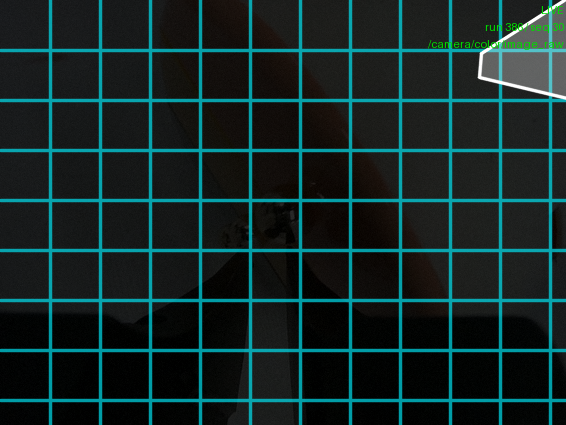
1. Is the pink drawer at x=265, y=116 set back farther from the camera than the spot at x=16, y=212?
no
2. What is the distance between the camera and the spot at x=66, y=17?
Roughly 32.0 cm.
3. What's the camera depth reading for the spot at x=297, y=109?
Around 11.1 cm.
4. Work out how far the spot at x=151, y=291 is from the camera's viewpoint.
Somewhere near 31.3 cm.
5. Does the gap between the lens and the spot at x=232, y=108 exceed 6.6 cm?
yes
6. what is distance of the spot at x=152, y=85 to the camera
Its depth is about 33.3 cm.
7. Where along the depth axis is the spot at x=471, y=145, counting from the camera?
The depth is 12.4 cm.
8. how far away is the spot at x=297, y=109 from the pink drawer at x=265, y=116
I'd say 2.4 cm.
